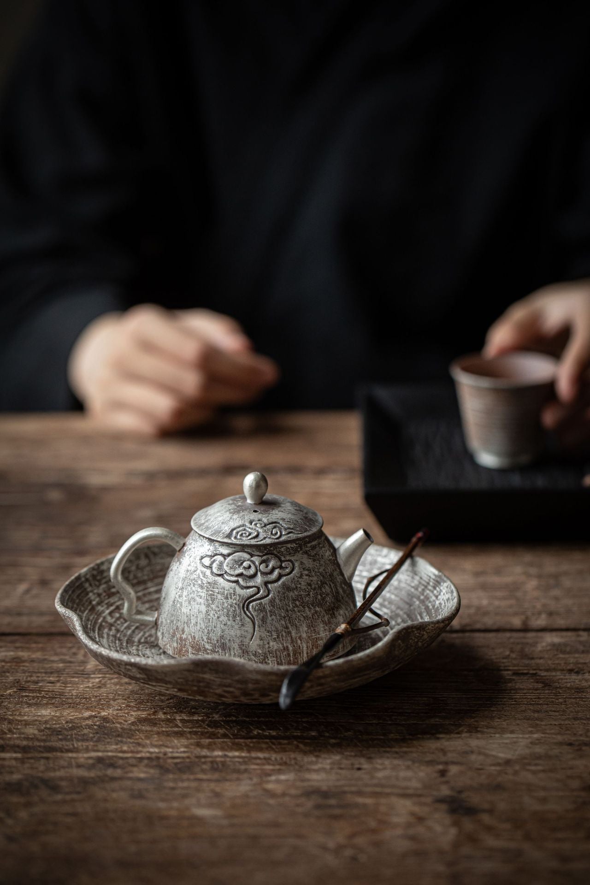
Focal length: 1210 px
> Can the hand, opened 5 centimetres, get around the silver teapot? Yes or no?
no
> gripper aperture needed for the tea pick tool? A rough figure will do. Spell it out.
one centimetre
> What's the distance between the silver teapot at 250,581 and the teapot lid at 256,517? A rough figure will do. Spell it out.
three centimetres
